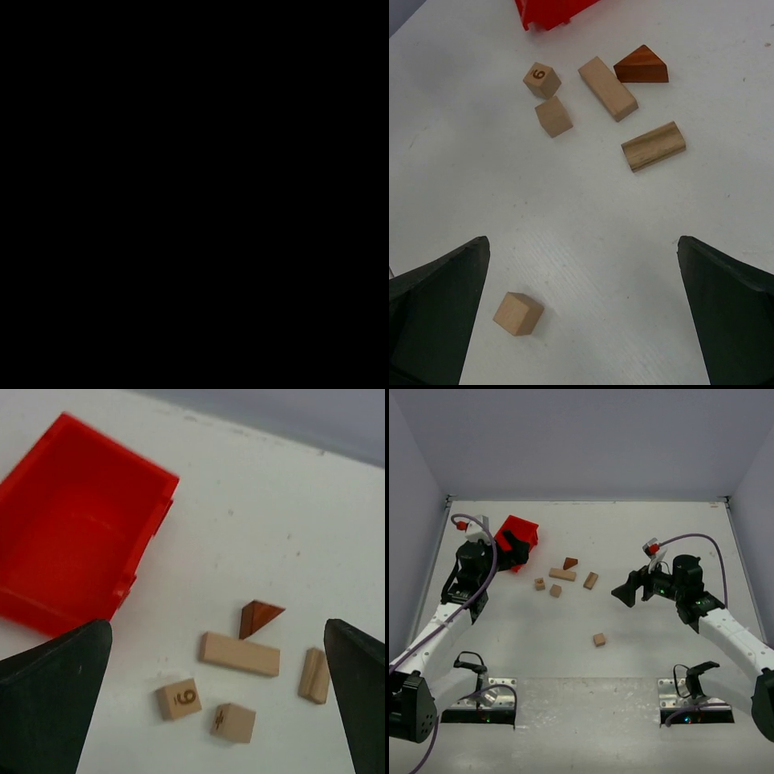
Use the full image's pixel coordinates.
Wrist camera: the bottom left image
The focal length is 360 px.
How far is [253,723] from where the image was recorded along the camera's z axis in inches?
13.16

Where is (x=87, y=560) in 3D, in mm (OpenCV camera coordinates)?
(-103, -21, 369)

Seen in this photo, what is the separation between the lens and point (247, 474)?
49.8 centimetres

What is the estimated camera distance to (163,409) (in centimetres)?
48.7

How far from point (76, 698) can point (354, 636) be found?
95mm

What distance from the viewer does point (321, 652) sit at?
0.410m

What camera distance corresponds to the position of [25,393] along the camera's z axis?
421 mm

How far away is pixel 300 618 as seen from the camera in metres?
0.436

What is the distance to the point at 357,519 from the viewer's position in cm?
54.9

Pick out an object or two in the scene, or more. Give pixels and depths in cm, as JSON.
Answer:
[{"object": "wedge", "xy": [259, 616], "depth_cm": 38.2}]

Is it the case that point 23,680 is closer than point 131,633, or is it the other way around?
point 23,680

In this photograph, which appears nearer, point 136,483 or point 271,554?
point 136,483

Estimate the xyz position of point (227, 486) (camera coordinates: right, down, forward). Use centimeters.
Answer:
(4.8, -12.8, 47.7)

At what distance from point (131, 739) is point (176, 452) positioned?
342 millimetres

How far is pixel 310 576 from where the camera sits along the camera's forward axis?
1.538 feet

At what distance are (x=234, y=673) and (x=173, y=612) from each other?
9.1cm

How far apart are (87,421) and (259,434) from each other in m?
0.251

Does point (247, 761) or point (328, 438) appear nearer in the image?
point (247, 761)
